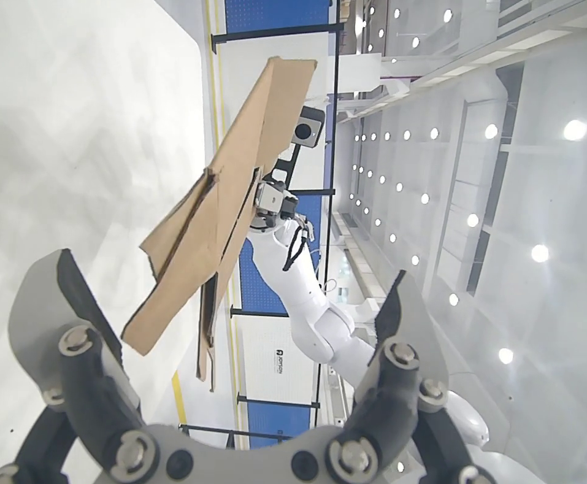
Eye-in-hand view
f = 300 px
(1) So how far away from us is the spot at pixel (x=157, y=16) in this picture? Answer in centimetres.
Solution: Estimated at 39.1 cm.
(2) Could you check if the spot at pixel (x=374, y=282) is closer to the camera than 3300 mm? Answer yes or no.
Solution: No
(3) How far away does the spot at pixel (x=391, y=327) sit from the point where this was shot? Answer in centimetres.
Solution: 10.1 cm from the camera.
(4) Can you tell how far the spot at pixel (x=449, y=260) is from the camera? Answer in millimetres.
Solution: Close to 5010 mm.
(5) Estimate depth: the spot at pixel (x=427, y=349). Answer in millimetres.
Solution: I'd estimate 92 mm.
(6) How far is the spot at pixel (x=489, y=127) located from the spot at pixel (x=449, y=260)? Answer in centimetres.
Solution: About 195.7 cm, straight-line.
